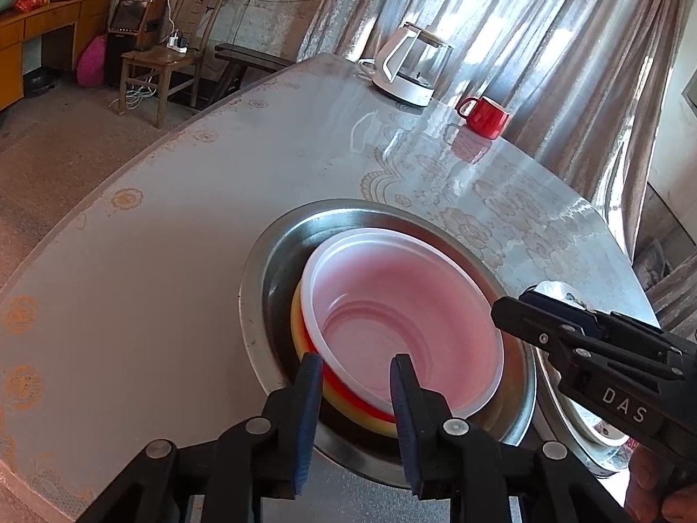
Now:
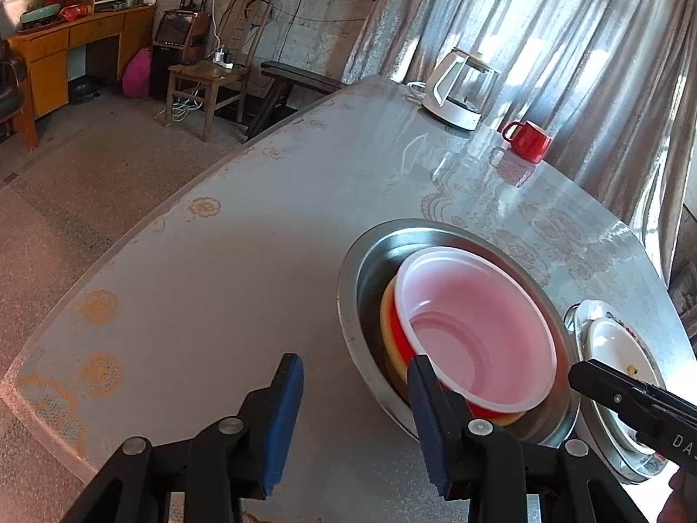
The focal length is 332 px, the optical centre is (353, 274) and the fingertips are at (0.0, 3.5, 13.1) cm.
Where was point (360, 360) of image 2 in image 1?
[261, 368]
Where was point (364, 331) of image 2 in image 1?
[269, 333]
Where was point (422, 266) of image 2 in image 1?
[342, 252]
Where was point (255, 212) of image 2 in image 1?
[179, 202]
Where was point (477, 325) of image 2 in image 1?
[414, 313]
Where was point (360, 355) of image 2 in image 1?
[261, 362]
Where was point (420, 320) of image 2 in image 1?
[349, 310]
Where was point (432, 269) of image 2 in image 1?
[355, 254]
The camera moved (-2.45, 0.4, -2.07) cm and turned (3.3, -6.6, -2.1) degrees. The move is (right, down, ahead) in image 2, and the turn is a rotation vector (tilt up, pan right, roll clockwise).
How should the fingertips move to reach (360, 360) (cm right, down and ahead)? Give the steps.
In image 1: (261, 368)
Lens distortion: small
Without the rotation = (261, 368) rotated by (-3.3, 6.6, 2.1) degrees = (296, 384)
Shift in x = 296 - 360 = -64 px
Pixels from centre = 296 - 353 = -57 px
Depth = (focal length · move right - pixels from centre · move ahead) / shift = (332 · (-2.45) - (-57) · (-2.07)) / (-64) = (-813.4 - 117.99) / (-64) = -931.39 / (-64) = 14.6 cm
Right of the camera = (x - centre x) · depth / focal length = (360 - 353) · 14.6 / 332 = 0.3 cm
Down from the camera = (y - centre y) · depth / focal length = (360 - 274) · 14.6 / 332 = 3.8 cm
Offset = (right, down, depth) - fingertips = (0.3, 3.8, 14.6) - (0.0, 3.5, 13.1) = (0.3, 0.3, 1.5) cm
Would closing now pinch that exact spot? maybe
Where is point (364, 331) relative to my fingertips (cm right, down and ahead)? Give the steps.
In image 1: (269, 333)
Lens distortion: small
Without the rotation = (269, 333) rotated by (-3.3, 6.6, 2.1) degrees = (306, 349)
Shift in x = 306 - 364 = -58 px
Pixels from centre = 306 - 353 = -47 px
Depth = (focal length · move right - pixels from centre · move ahead) / shift = (332 · (-2.45) - (-47) · (-2.07)) / (-58) = (-813.4 - 97.29) / (-58) = -910.69 / (-58) = 15.7 cm
Right of the camera = (x - centre x) · depth / focal length = (364 - 353) · 15.7 / 332 = 0.5 cm
Down from the camera = (y - centre y) · depth / focal length = (331 - 274) · 15.7 / 332 = 2.7 cm
Offset = (right, down, depth) - fingertips = (0.5, 2.7, 15.7) - (0.0, 3.5, 13.1) = (0.5, -0.8, 2.6) cm
Would closing now pinch that exact spot? no
